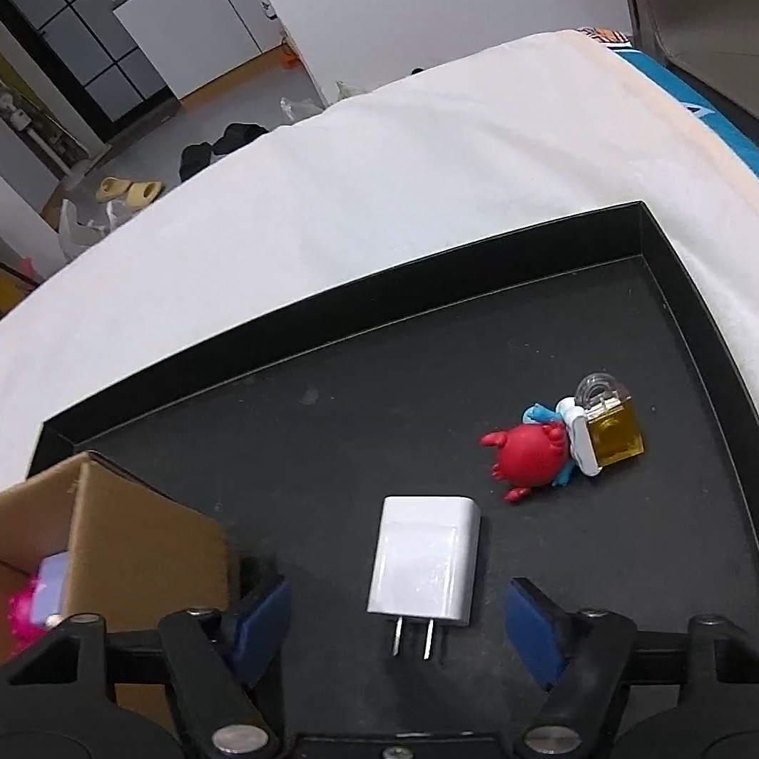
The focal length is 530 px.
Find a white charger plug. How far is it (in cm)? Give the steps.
Location: (429, 566)
Edges: (373, 569), (475, 582)
Size in pixels = √((475 - 373)² + (582 - 569)²) = 103 px
Actual size ≈ 3.8 cm
Distance = focal length · actual size / size in pixels = 530 · 3.8 / 103 = 19.6 cm
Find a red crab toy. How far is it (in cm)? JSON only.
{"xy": [532, 452], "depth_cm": 18.6}
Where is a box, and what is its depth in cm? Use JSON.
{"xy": [125, 559], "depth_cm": 15.4}
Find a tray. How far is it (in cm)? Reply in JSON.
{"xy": [703, 331], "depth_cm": 18.2}
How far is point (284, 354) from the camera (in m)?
0.283
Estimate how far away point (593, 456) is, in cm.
18.6
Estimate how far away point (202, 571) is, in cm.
18.3
